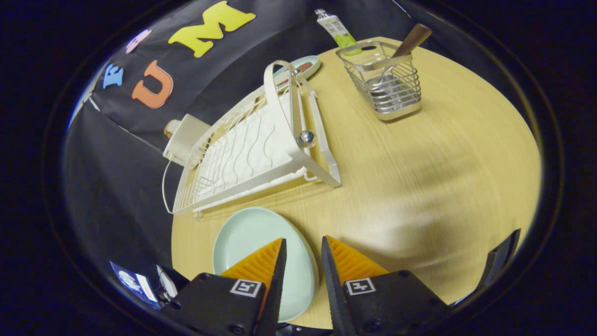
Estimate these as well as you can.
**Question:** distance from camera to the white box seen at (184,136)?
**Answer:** 0.486 metres

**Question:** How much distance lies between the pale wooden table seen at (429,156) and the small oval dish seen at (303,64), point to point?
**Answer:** 0.513 metres

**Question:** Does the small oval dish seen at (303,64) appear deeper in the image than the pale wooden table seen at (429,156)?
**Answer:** Yes

